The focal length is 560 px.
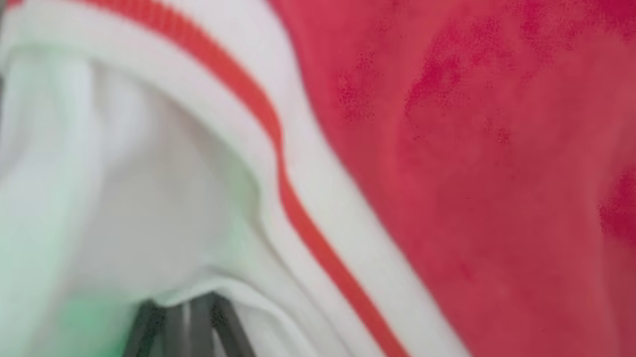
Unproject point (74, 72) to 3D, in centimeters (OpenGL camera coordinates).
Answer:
(-3.4, 1.5, -7.4)

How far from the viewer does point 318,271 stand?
4.45 inches

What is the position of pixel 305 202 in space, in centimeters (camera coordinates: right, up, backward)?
(-0.3, -0.5, -11.1)

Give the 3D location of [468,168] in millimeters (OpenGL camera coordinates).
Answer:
(31, 2, -130)

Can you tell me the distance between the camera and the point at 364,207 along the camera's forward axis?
11.8cm

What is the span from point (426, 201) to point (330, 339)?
0.117 feet

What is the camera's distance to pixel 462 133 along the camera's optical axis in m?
0.131

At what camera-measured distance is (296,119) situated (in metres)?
0.108

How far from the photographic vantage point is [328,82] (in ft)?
0.376

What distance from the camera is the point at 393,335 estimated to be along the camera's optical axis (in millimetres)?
115

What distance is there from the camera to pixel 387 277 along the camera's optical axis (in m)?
0.117

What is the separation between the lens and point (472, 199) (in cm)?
12.8

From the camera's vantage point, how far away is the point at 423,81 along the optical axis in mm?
129
